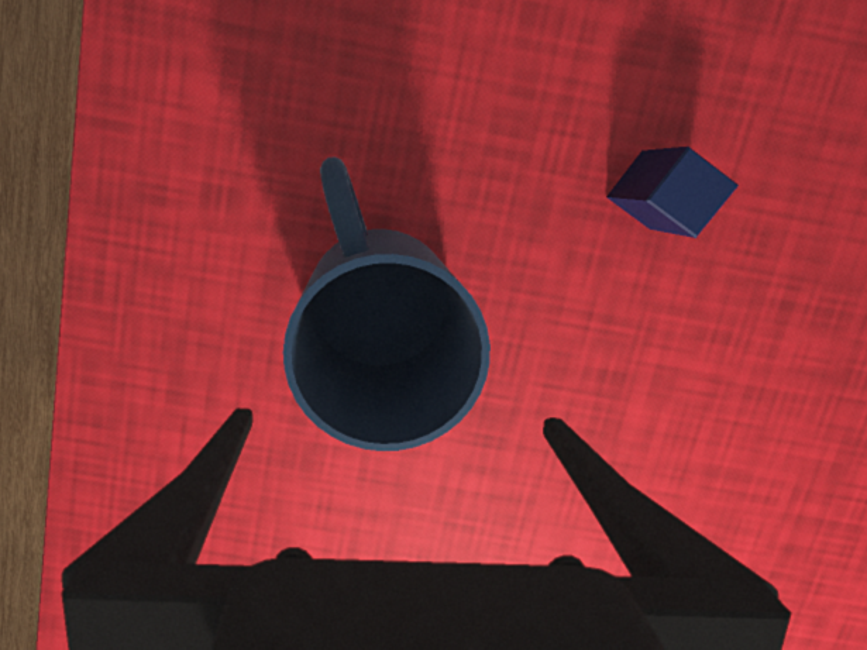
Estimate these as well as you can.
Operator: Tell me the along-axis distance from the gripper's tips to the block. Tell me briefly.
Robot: About 4 inches, forward only.
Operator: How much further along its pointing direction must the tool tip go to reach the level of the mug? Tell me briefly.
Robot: The mug: 5 inches.
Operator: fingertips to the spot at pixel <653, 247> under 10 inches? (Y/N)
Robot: Y
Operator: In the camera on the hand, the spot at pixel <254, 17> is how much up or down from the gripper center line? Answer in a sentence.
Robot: The spot at pixel <254, 17> is 5 inches up.
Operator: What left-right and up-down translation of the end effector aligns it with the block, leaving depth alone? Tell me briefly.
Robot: 5 inches to the right and 2 inches up.
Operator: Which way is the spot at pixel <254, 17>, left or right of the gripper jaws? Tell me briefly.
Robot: Left for the spot at pixel <254, 17>.
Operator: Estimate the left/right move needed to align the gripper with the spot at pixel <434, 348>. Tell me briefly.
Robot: For the spot at pixel <434, 348>: 1 inch to the right.
